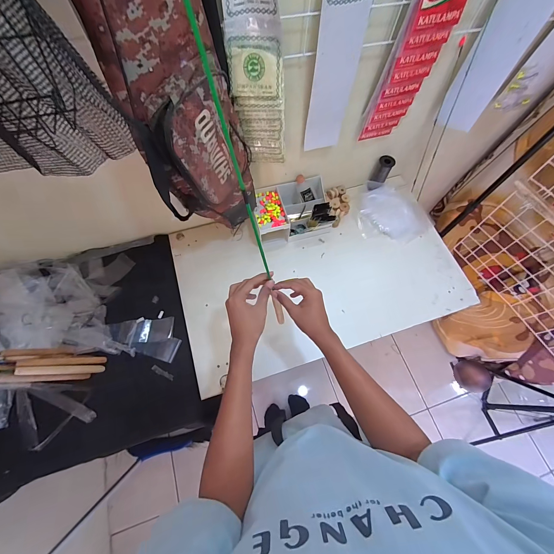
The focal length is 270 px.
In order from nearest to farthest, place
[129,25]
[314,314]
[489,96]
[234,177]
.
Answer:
[129,25] → [314,314] → [234,177] → [489,96]

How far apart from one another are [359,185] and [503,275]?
2.089 ft

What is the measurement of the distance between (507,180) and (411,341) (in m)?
0.83

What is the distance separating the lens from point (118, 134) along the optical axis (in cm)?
31.5

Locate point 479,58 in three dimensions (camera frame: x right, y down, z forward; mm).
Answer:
(434, -468, 578)

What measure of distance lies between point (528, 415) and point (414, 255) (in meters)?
1.14

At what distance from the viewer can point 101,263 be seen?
76.9cm

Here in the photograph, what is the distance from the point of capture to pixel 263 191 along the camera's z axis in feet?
2.64

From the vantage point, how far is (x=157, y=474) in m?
1.08

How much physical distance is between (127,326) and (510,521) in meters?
0.76

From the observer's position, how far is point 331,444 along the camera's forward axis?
13.90 inches

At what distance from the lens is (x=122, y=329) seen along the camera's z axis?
699 mm

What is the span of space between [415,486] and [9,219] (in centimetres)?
96.8

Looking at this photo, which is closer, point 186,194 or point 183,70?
point 183,70

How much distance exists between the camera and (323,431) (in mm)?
392

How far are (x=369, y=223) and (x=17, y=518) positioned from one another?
1.33m

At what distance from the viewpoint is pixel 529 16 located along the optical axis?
0.51 m

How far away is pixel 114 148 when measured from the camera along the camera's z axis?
12.78 inches

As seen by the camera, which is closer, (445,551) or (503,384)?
(445,551)

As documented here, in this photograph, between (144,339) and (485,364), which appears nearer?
(144,339)

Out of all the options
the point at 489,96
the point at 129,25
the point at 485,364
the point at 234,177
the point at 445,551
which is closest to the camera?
the point at 445,551

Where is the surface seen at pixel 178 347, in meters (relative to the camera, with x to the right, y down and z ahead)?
(-0.253, 0.180, 0.694)

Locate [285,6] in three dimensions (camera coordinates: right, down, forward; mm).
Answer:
(13, -449, 447)
